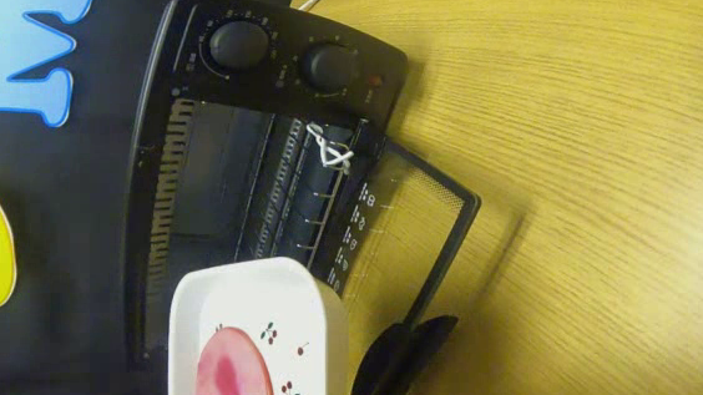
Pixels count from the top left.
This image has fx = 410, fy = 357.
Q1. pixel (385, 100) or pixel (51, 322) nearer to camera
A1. pixel (385, 100)

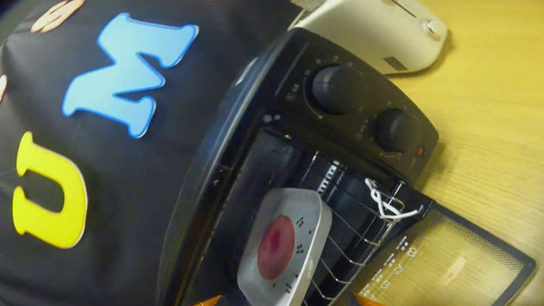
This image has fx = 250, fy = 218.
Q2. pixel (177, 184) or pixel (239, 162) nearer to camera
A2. pixel (239, 162)

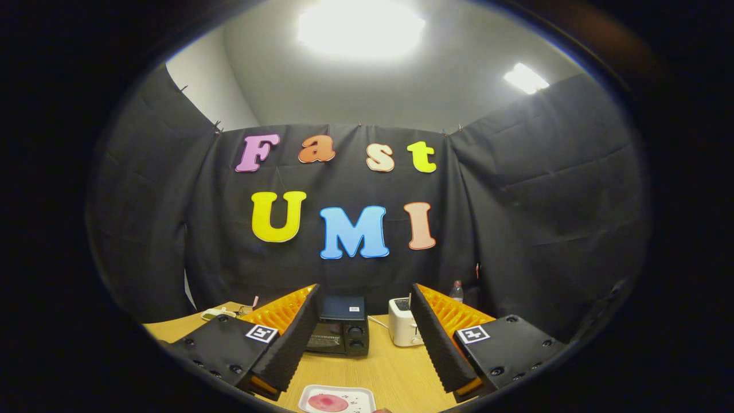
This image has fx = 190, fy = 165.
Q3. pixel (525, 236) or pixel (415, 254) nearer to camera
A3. pixel (525, 236)

